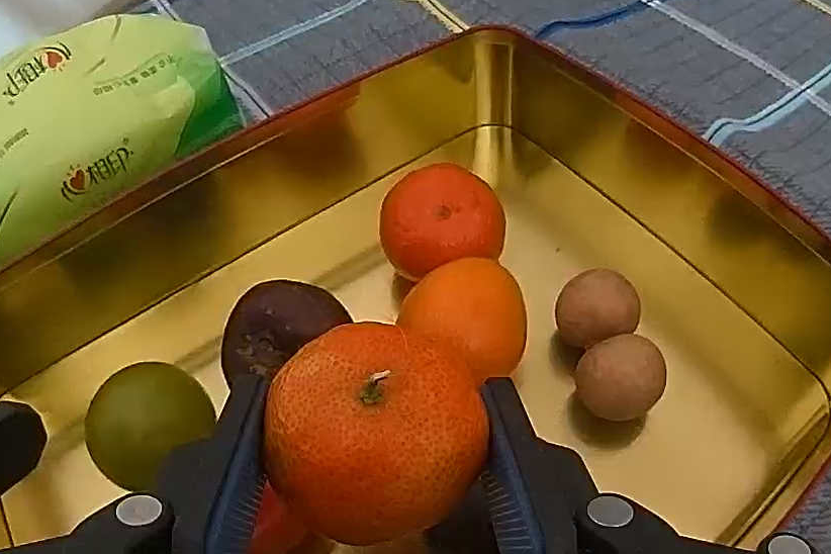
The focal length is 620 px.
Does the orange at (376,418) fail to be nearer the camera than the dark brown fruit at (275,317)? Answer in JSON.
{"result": "no"}

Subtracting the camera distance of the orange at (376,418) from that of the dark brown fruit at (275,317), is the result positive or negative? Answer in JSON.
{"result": "positive"}

